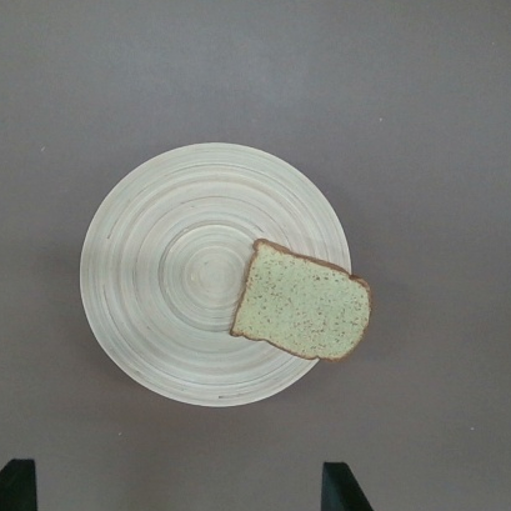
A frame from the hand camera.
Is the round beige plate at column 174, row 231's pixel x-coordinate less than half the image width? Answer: Yes
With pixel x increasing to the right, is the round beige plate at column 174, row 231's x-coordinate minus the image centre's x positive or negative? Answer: Negative
